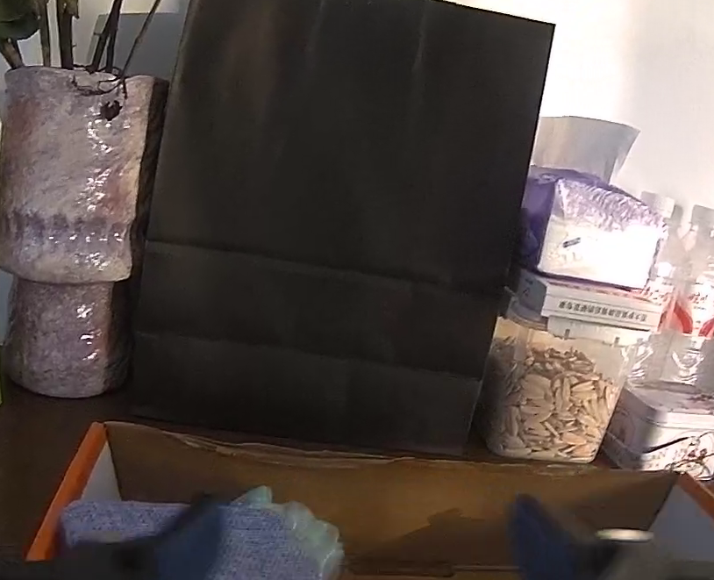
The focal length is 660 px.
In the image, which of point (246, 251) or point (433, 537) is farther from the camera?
point (246, 251)

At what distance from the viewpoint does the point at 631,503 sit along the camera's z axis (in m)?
0.348

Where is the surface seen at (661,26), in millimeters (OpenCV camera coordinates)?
(288, -257, 543)

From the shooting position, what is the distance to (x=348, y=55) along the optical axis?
0.435m

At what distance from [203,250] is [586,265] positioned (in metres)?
0.270

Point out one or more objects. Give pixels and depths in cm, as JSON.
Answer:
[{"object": "black paper bag", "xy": [339, 207], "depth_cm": 45.2}, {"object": "open cardboard box", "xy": [391, 475], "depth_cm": 31.9}, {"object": "folded purple cloth", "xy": [251, 576], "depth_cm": 21.5}]

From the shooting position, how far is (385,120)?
44.2 centimetres

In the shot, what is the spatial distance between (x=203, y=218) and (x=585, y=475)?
0.979 feet

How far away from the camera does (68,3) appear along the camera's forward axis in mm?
364

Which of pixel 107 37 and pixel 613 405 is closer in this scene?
pixel 107 37

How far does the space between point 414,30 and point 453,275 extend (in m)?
0.176

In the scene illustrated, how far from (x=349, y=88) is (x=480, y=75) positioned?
0.091 m

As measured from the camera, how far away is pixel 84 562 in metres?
0.084

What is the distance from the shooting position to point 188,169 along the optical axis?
0.437m

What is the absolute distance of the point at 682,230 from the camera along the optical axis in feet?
1.917

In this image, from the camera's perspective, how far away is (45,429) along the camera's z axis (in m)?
0.412

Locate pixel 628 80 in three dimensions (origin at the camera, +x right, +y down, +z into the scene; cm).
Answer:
(25.1, -20.0, 55.4)

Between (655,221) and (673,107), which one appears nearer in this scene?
(655,221)
